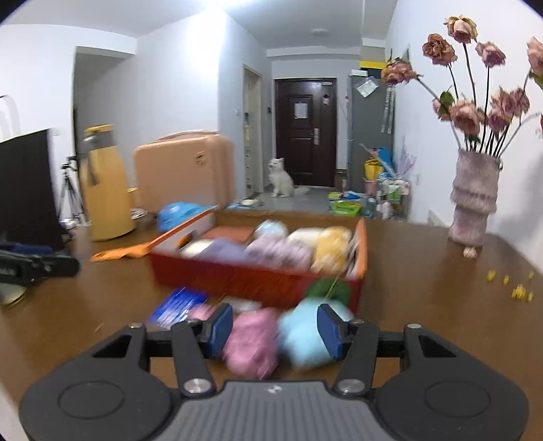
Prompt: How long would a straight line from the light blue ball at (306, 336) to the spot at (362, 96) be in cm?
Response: 306.3 cm

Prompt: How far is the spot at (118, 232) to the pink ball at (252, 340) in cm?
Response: 56.1 cm

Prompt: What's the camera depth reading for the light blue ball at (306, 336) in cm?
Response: 24.3 cm

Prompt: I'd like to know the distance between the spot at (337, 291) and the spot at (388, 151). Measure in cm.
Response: 291.7 cm

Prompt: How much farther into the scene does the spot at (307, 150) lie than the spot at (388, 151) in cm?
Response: 191.7 cm

